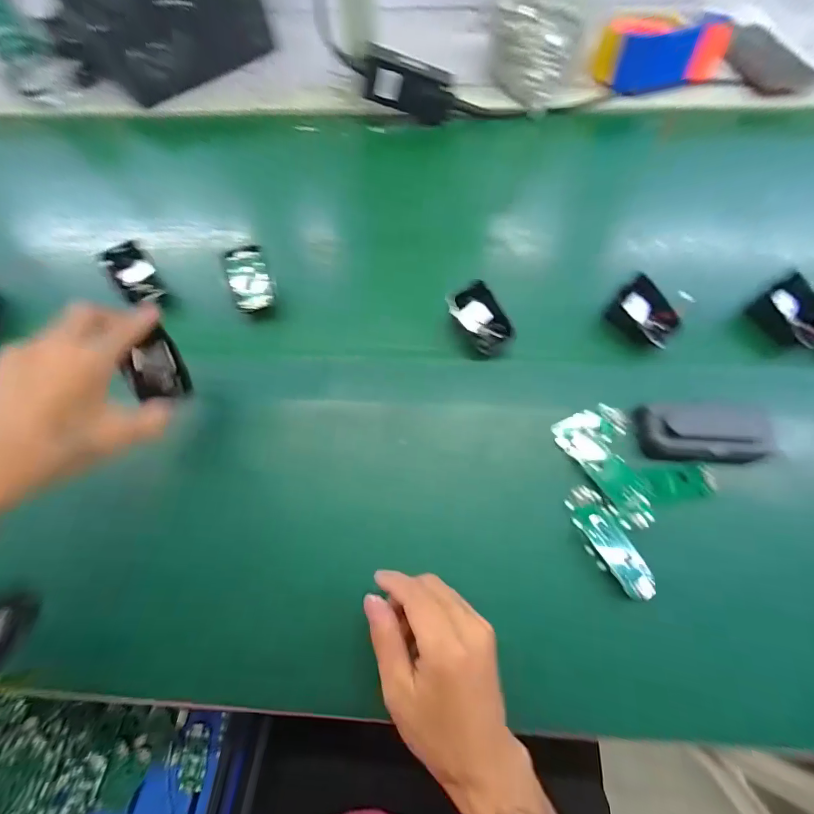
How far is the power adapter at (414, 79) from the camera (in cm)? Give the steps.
Opposite edges: (364, 70), (454, 106)
Actual size: about 12.5 cm
Apparent size = sqrt((454 - 364)^2 + (106 - 70)^2) = 97 px
Focal length: about 400 px
Distance = focal length * actual size / apparent size = 400 * 12.5 / 97 = 51.5 cm
